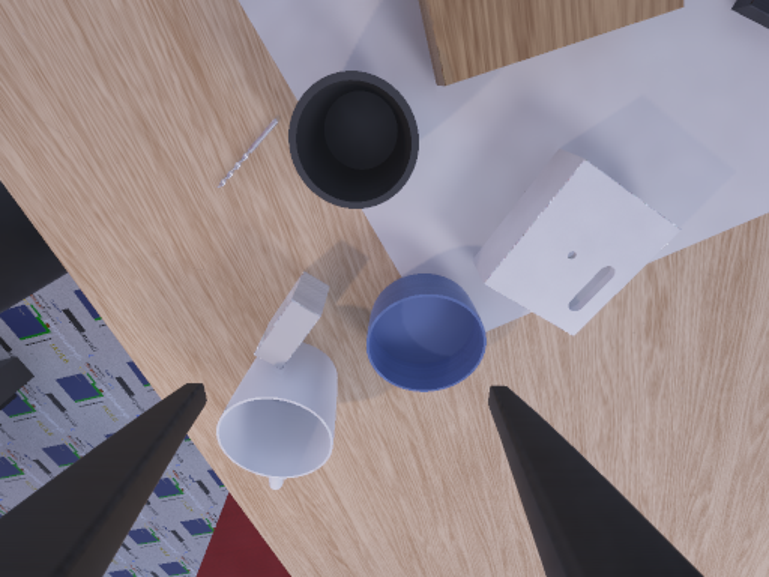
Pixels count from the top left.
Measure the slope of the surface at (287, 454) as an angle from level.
Approx. 87 deg
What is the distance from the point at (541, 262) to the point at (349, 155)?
Approx. 13.3 centimetres
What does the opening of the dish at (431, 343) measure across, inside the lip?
Approx. 7.9 centimetres
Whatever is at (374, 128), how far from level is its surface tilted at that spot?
Approx. 0 deg
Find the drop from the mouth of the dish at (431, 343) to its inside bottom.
Approx. 2.9 centimetres
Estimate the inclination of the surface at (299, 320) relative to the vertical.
Approx. 90 deg
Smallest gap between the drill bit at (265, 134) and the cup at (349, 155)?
Approx. 2.5 centimetres
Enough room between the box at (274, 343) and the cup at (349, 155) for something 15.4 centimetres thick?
No
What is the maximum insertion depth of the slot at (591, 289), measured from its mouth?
Approx. 0.6 centimetres
